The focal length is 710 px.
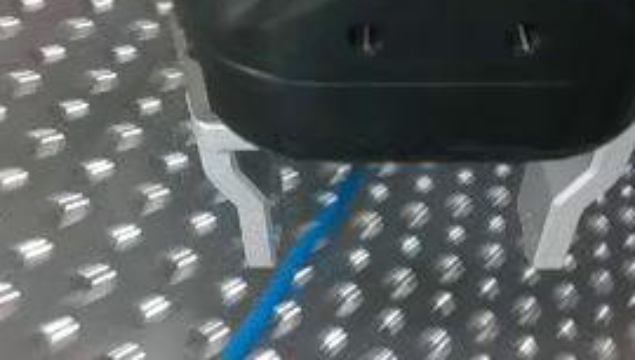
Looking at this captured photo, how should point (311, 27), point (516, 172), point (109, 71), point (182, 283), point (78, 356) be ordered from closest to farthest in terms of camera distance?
point (311, 27)
point (78, 356)
point (182, 283)
point (109, 71)
point (516, 172)

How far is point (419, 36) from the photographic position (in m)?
0.077

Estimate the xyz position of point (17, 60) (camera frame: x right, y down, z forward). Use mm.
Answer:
(-77, -31, 191)

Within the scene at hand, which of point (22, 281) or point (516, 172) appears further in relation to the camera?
point (516, 172)

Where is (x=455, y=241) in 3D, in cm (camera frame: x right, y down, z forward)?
(4.3, 1.9, 22.1)

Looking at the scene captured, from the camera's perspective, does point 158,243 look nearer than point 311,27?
No

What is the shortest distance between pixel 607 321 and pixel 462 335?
0.062 m

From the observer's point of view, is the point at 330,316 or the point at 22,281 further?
the point at 330,316

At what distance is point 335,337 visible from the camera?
0.177 meters

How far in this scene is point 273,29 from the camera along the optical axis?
0.077 m

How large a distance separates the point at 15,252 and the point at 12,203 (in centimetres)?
1.3

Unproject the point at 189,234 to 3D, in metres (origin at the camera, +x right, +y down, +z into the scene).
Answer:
(-0.032, 0.013, 0.179)

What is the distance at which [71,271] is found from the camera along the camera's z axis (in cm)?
15.9

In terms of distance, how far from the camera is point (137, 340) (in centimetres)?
15.5

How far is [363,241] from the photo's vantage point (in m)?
0.202

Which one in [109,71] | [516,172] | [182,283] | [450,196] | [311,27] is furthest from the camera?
[516,172]

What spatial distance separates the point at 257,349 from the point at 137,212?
0.146 feet

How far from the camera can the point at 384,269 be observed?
0.653 feet

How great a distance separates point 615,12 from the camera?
0.074m

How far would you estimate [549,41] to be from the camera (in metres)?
0.077

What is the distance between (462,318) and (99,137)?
0.109 m
